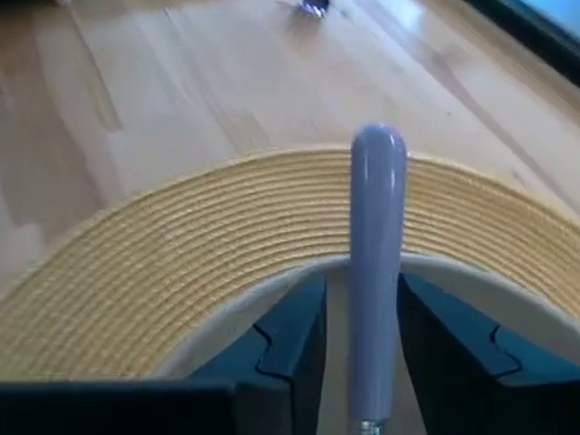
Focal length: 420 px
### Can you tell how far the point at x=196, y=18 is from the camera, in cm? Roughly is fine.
34 centimeters

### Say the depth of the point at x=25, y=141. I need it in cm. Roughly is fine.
26 centimeters

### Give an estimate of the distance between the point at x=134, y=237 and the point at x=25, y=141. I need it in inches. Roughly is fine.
4 inches

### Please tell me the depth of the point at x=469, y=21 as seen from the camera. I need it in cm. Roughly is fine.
35 centimeters

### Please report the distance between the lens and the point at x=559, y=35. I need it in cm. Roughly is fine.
32 centimeters

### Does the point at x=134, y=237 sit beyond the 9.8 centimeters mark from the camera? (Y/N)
Y

